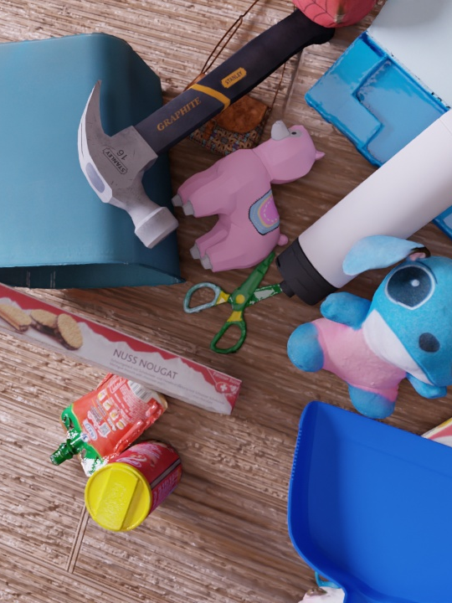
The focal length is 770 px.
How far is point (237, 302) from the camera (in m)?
0.814
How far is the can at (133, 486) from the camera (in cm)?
79.3
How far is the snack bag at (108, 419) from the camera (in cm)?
84.3
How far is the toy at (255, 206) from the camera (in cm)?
77.7
